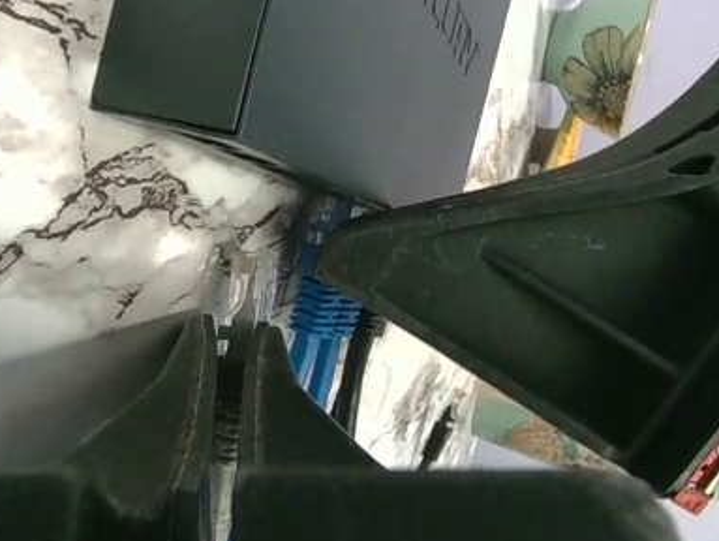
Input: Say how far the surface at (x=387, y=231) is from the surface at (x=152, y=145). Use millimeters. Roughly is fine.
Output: The distance is about 58 mm.
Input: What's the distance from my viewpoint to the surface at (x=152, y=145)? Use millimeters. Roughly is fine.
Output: Around 120 mm.
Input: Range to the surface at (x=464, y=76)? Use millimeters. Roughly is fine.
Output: Estimated at 206 mm.
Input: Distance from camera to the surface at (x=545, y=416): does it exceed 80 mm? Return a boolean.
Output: true
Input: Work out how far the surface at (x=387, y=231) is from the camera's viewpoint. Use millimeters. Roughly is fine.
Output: It's roughly 160 mm from the lens.
